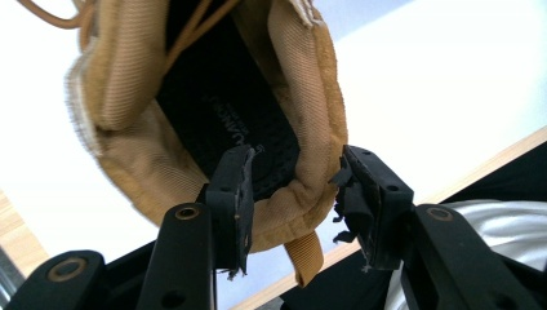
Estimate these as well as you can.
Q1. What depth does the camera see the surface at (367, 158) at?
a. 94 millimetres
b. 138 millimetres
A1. a

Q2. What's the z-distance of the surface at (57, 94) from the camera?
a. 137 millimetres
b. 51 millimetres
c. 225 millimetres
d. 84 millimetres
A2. c

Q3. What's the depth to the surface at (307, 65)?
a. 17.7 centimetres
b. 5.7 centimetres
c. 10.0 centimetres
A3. c

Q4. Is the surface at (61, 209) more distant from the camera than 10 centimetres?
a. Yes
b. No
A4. a

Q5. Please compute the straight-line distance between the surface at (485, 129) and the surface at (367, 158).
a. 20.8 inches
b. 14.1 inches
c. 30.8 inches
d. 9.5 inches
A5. d

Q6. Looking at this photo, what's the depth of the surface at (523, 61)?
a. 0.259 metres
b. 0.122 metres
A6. a

